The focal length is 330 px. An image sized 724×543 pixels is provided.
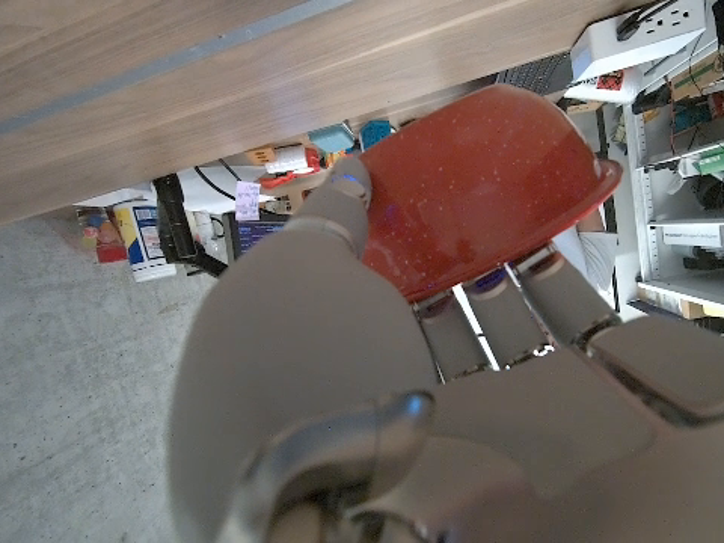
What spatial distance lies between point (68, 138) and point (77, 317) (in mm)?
815

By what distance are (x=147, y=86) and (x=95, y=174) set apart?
0.31m

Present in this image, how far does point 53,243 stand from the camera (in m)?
1.08

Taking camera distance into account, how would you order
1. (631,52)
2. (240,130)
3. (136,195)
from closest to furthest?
(631,52)
(240,130)
(136,195)

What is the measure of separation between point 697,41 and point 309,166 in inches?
59.62

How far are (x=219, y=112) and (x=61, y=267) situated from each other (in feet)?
2.99

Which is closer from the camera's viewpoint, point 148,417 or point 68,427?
point 68,427

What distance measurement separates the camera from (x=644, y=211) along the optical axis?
1.75m

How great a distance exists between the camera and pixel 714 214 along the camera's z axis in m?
1.45

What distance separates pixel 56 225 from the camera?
1.10 meters

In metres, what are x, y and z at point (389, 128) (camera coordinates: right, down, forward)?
(0.071, -0.307, 0.800)

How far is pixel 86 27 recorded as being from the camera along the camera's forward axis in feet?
1.01

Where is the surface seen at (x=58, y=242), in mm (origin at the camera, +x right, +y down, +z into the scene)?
(-860, -73, 1092)

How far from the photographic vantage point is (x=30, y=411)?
3.096ft

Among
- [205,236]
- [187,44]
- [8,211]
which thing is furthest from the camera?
[205,236]

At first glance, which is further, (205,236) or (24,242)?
(205,236)

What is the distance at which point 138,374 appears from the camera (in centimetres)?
122.1

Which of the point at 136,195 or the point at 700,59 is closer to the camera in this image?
the point at 136,195

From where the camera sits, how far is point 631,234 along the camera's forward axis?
180.7 centimetres

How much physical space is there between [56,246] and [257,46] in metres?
1.06

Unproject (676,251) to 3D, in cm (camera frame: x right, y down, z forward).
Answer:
(182.7, -11.1, 172.0)

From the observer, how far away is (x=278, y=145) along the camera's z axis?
827mm

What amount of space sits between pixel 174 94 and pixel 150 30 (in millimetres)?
108
